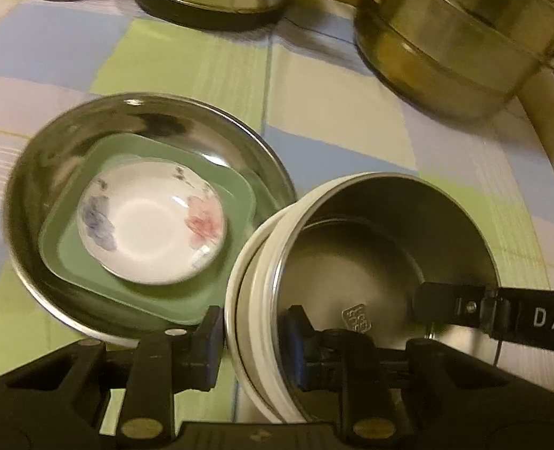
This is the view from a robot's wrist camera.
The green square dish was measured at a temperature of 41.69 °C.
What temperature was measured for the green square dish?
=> The green square dish was measured at 41.69 °C.
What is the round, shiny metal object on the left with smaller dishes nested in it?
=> A metal bowl
Is it the case that the green square dish at 78,254 lies farther from the camera than the spot at 472,4?
=> no
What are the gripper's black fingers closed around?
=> The rim of a round container
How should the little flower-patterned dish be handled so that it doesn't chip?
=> Gently, without dropping or knocking it
